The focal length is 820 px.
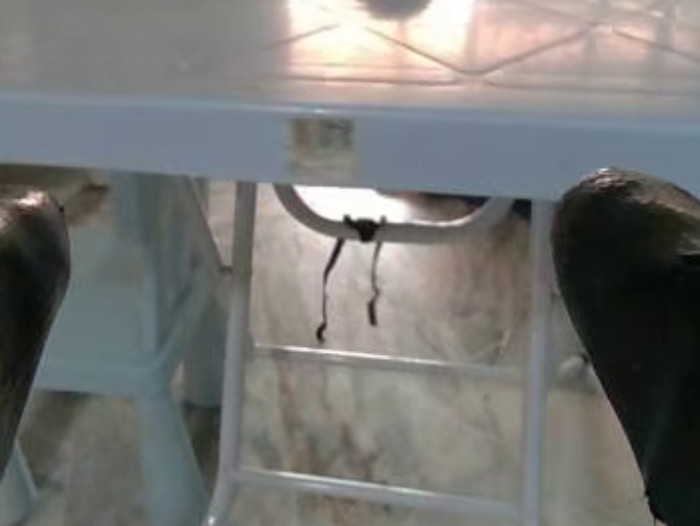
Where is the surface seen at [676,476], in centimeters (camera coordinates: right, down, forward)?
(3.1, 2.0, 8.3)

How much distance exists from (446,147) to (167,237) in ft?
1.891

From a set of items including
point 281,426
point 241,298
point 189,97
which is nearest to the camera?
point 189,97

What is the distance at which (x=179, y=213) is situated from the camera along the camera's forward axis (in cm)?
86.6

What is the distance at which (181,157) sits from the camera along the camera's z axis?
36.8 cm

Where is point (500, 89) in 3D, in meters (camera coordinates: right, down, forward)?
(0.066, -0.077, 0.365)

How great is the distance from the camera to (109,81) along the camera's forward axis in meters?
0.382

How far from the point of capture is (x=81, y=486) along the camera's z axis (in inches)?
44.12

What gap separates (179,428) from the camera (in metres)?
0.952

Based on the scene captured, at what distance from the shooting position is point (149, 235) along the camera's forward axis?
84.1 centimetres

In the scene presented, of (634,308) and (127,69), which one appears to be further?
(127,69)

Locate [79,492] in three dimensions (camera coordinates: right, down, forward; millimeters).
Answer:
(-370, 312, 1111)

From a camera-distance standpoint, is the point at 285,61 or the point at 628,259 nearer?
the point at 628,259

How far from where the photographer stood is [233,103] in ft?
1.169

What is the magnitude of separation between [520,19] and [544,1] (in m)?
0.040

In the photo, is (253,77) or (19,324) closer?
(19,324)

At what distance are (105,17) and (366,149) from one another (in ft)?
0.783

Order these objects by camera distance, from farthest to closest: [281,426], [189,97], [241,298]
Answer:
1. [281,426]
2. [241,298]
3. [189,97]

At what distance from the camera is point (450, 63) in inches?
15.68

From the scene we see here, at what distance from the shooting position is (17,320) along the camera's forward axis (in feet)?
0.266

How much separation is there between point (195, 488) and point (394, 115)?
767 mm

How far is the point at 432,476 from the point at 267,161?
0.865m

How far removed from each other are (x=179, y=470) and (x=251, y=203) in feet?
1.073
